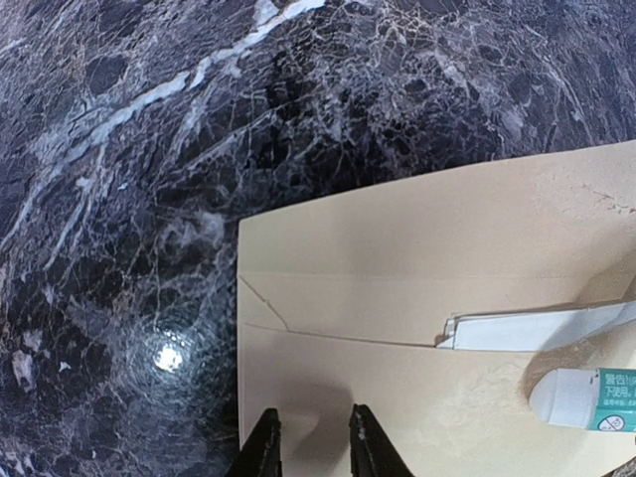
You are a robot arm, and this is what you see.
Q: If x were measured rightward from the left edge, which of the white cap at 563,399 and the image centre would have the higher x, the object or the centre?
A: The object
Q: If someone viewed this photo upside down, would the white cap at 563,399 look lower than the envelope to them?
A: No
Q: Which way should the white cap at 563,399 slide to get farther from the centre of the photo, right or left?
A: Right
Q: If pixel rows were numbered from the bottom of the photo upward, which of the white cap at 563,399 or the envelope would sit on a higher-numbered row?
A: The envelope
